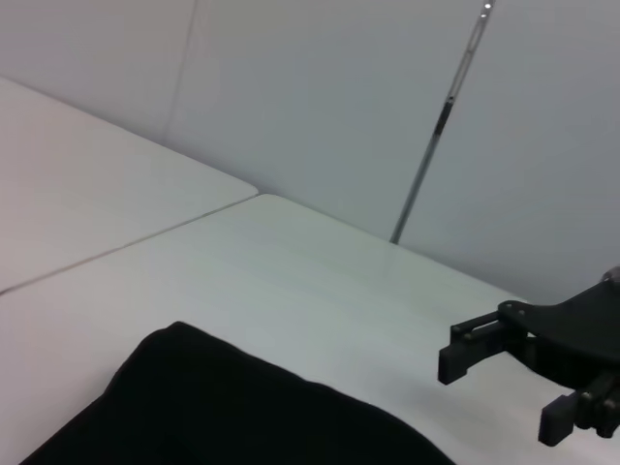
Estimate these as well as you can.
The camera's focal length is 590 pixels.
From the viewpoint, the surface at (146, 144) is farther than the black shirt seen at (212, 407) by approximately 520 millimetres.
From the viewpoint of this photo, the surface at (266, 131) is 850 millimetres away.
Relative to the camera, the surface at (388, 67) sits at a depth of 767 millimetres.
Relative to the camera, the surface at (398, 271) sits at a depth of 737 millimetres.
The camera sees the surface at (444, 299) at a depth of 697 millimetres.
Seen from the camera, the surface at (589, 76) lies at a depth of 695 millimetres.
Measured from the camera, the surface at (96, 309) is 455 millimetres away.
Measured point to point, the surface at (444, 299) and the black shirt seen at (212, 407) are 402 millimetres apart.
